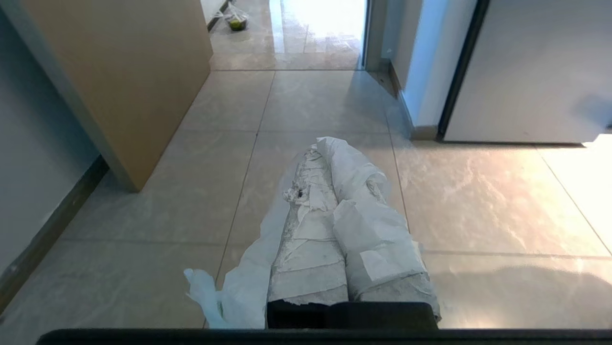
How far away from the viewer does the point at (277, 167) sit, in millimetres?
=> 1267 mm
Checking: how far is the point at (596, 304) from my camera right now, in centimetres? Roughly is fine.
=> 84 cm
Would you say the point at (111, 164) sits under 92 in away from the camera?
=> yes
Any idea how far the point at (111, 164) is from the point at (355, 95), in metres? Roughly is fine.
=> 1.16 m
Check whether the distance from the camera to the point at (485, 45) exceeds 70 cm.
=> yes
